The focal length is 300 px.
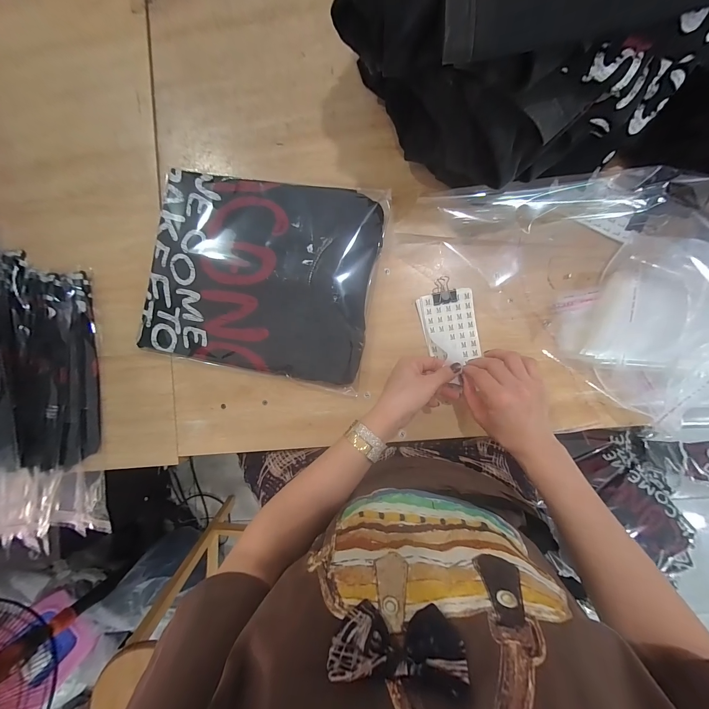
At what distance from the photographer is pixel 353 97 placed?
44.8cm

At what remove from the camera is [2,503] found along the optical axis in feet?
1.37

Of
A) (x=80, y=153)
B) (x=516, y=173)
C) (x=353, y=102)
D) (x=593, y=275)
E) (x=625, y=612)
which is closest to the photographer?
(x=625, y=612)

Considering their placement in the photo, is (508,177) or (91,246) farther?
(91,246)

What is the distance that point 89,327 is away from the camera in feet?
1.56

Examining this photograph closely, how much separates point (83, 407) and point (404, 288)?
1.713 feet

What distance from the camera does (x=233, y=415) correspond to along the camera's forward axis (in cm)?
46.0

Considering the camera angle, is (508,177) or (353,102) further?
(353,102)

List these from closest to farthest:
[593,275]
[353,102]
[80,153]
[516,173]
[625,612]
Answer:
1. [625,612]
2. [516,173]
3. [593,275]
4. [353,102]
5. [80,153]

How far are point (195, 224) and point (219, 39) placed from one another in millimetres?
298

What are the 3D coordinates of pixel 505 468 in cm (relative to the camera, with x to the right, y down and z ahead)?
(20.5, 15.5, 40.7)

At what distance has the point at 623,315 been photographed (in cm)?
36.0

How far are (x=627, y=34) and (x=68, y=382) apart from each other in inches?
30.07

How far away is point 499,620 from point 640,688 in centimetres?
6.7

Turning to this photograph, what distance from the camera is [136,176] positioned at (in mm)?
486

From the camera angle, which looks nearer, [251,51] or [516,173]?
[516,173]

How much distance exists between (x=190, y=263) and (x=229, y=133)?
0.22m

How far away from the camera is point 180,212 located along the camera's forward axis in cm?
45.0

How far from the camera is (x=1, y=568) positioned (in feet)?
3.31

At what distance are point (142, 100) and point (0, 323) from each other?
39.8 cm

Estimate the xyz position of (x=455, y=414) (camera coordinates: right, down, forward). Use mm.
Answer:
(144, 86, 426)

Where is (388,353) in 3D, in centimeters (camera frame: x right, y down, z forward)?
(5.0, -0.2, 43.9)

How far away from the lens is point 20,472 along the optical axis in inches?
16.73
